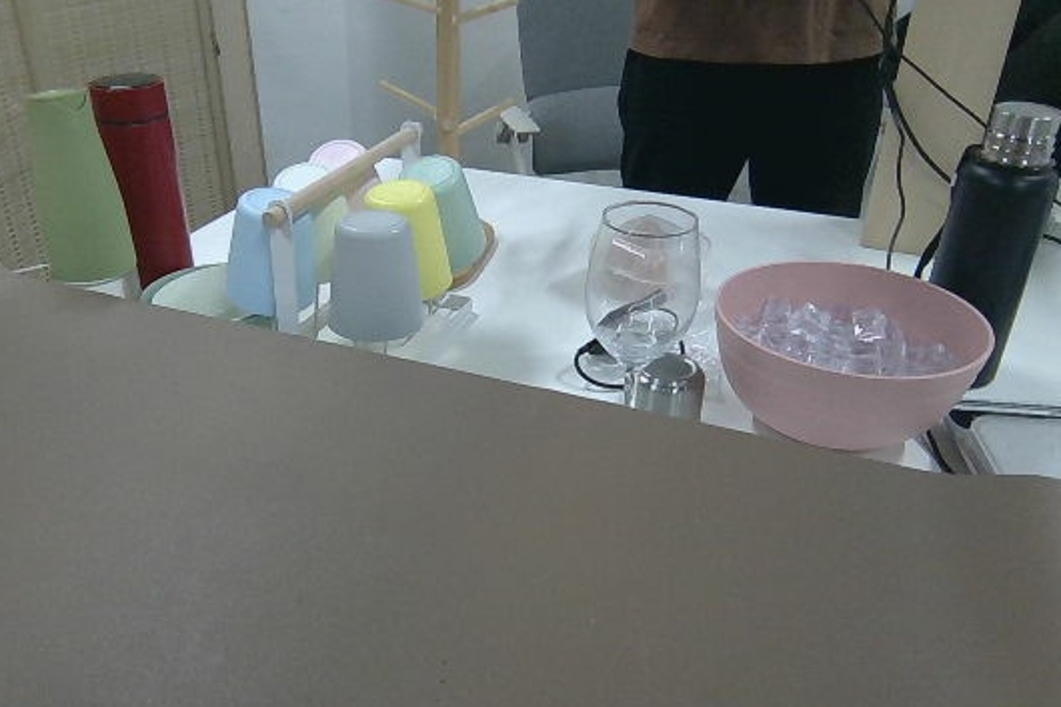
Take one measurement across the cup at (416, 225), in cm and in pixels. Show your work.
Actual size ≈ 9.8 cm
Edges: (388, 180), (450, 281)
Apparent size = √((450 - 388)² + (281 - 180)²) = 119 px
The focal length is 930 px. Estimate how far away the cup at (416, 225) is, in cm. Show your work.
Depth = focal length × actual size / apparent size = 930 × 9.8 / 119 = 76.6 cm
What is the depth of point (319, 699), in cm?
38.8
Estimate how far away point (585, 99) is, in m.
2.137
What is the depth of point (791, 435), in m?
0.690
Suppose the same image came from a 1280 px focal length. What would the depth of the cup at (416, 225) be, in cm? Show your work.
Depth = focal length × actual size / apparent size = 1280 × 9.8 / 119 = 105.4 cm
